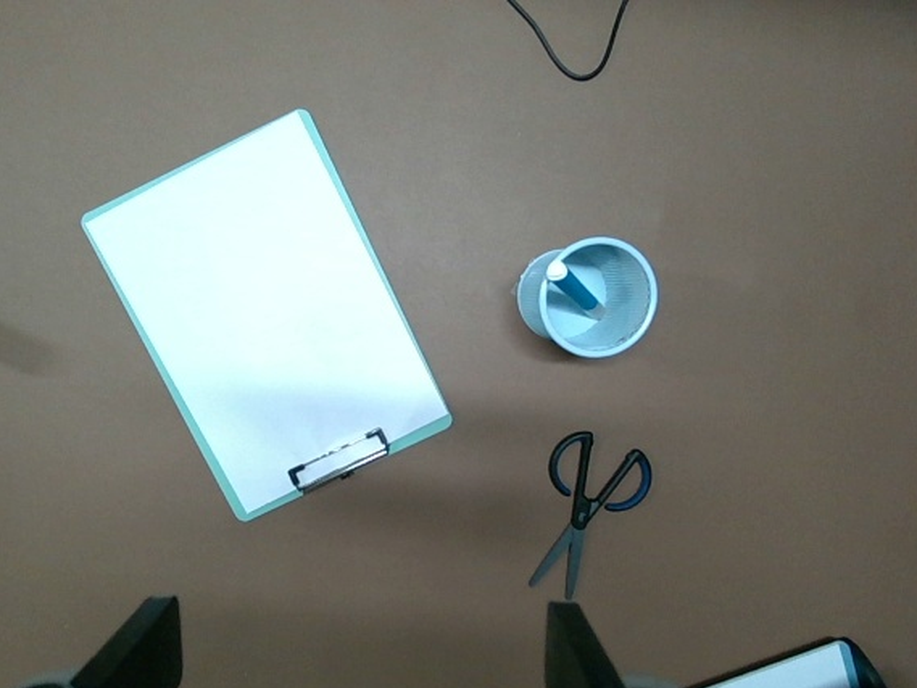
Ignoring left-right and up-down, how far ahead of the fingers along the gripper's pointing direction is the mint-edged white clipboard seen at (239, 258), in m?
0.406 m or so.
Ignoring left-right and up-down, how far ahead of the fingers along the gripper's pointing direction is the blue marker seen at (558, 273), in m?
0.293 m or so.
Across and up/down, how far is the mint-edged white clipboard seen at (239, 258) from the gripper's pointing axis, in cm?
It's 13.6 cm left and 13.0 cm up.
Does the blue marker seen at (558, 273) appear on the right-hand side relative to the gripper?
Yes
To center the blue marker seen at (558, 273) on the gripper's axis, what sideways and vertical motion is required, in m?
You'd move 0.119 m right and 0.109 m up.
